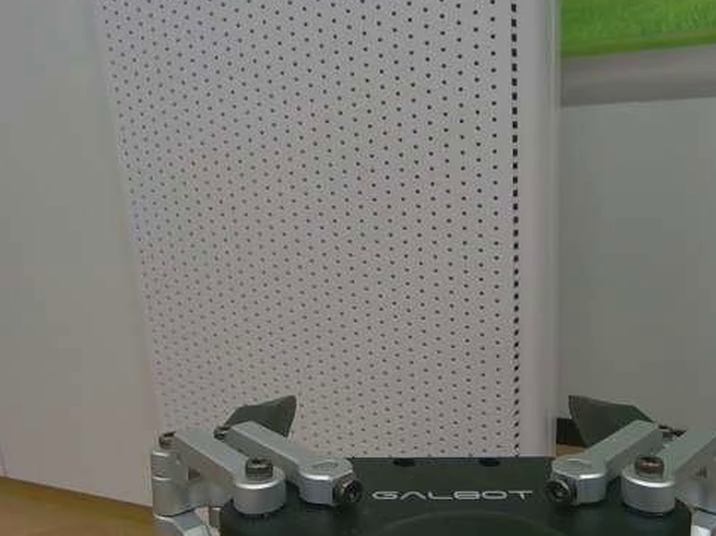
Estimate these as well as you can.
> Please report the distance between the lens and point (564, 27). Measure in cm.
99.6 centimetres
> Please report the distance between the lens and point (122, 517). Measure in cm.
106.9 centimetres
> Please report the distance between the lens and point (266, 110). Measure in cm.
67.1 centimetres
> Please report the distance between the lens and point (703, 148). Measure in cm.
95.0 centimetres
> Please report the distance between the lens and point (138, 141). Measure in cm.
75.2 centimetres
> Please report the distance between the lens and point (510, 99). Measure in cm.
56.5 centimetres
